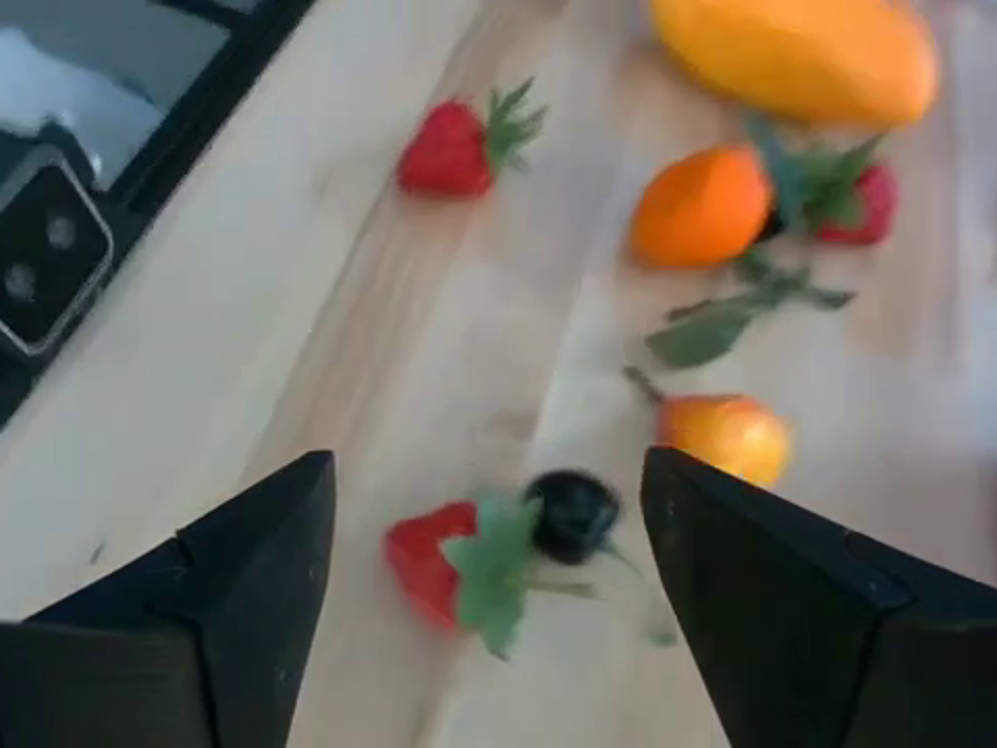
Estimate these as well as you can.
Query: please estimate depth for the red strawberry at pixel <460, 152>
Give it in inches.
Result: Around 8.7 in.
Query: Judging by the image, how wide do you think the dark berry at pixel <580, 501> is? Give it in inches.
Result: About 0.9 in, judging by the image.
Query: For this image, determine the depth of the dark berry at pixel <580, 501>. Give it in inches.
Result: Somewhere near 6.9 in.
